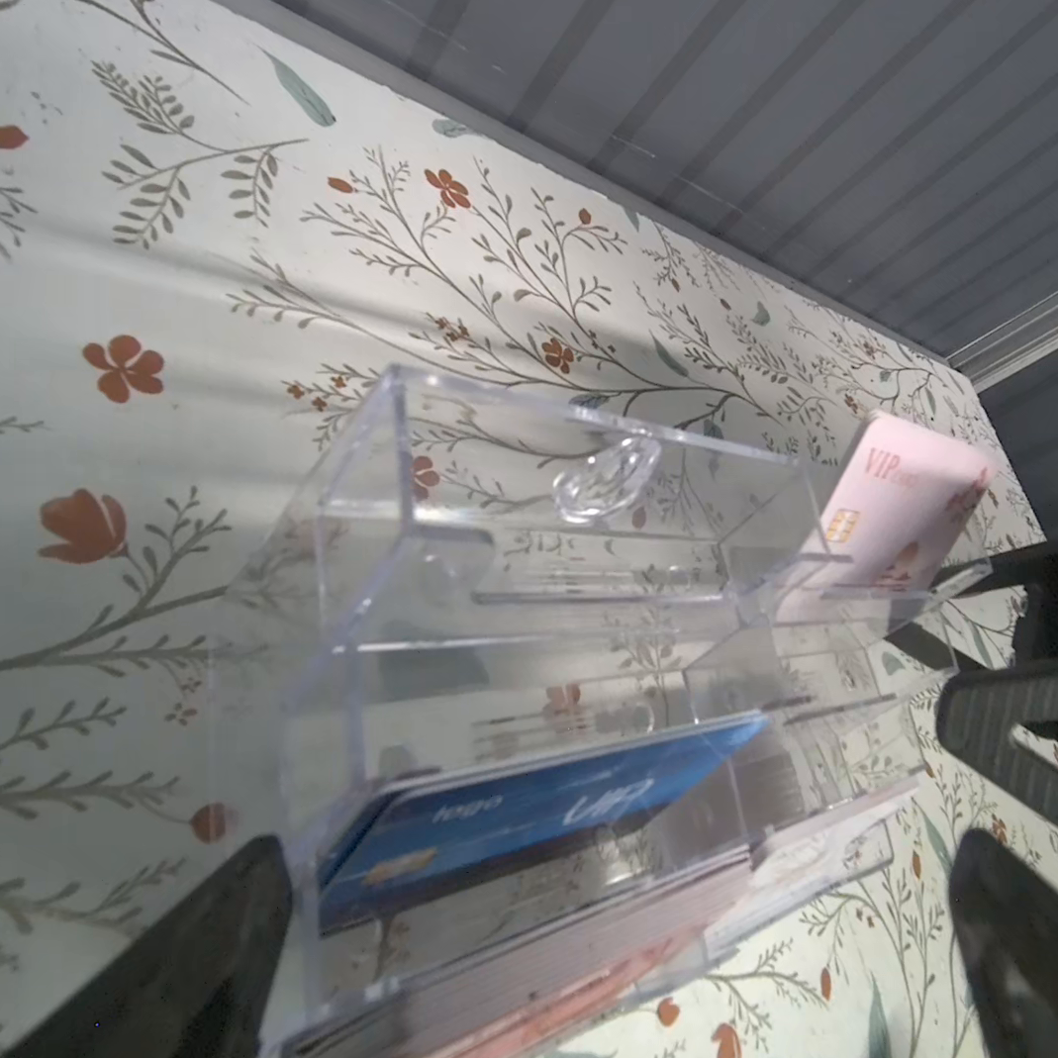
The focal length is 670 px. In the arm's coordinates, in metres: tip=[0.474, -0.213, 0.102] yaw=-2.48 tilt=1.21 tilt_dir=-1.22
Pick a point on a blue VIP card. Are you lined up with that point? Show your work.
Blue VIP card: pixel (428, 837)
Spot straight below the gripper: (369, 930)
Offset right in the image ≈ -0.016 m (measured in the arm's xy plane; from this camera angle, the point appears right of the landing spot)
Offset up in the image ≈ 0.006 m
Image right, in the arm's axes = (cos(yaw), sin(yaw)) = (cos(-2.48), sin(-2.48)) = (-0.789, -0.614)
Image up, in the arm's axes = (-sin(yaw), cos(yaw)) = (0.614, -0.789)
Move = offset right · image right + offset up · image up = -0.016 · (-0.789, -0.614) + 0.006 · (0.614, -0.789) = (0.016, 0.005) m
Target = tip + move = (0.474, -0.213) + (0.016, 0.005) = (0.490, -0.208) m
Length of the move = √(0.016² + 0.005²) = 0.017 m
Lined up (within 0.02 m)? 0.017 < 0.02, so yes
